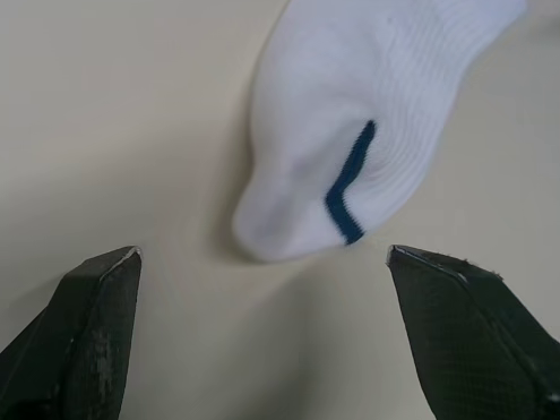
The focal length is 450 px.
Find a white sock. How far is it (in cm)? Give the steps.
Location: (378, 36)
Edges: (268, 45), (435, 144)
Span in the image = sqrt((435 - 268)**2 + (144 - 45)**2) = 194 px
Physical span ~ 7.2 cm
Depth = focal length * physical span / span in the image = 450 * 7.2 / 194 = 16.7 cm
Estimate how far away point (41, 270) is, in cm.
9.9
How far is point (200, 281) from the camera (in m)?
0.114
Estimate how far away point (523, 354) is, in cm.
6.1
